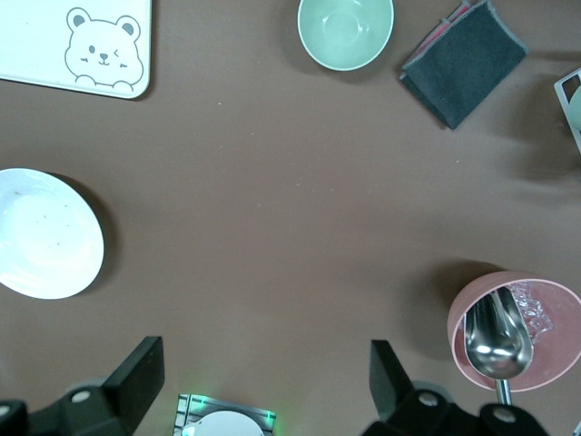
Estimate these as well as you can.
What distance is the spot at pixel [18, 259] from the camera at? Roughly is fine.
Answer:
0.60 meters.
Which sits further from the lens, the spot at pixel [432, 59] or the spot at pixel [402, 288]?
Answer:
The spot at pixel [402, 288].
Depth to the spot at pixel [291, 416], please. Roughly is fine.
Answer:
0.70 meters.
What is the direct line distance between the spot at pixel [173, 399] and the spot at pixel [402, 288]? Roughly is fine.
Answer:
0.50 meters.
is the spot at pixel [173, 399] nearer to camera compared to the spot at pixel [285, 203]
(yes/no)
Answer:
No.
What distance is the spot at pixel [98, 110] from the camera at? Roughly is fine.
Answer:
0.53 meters.
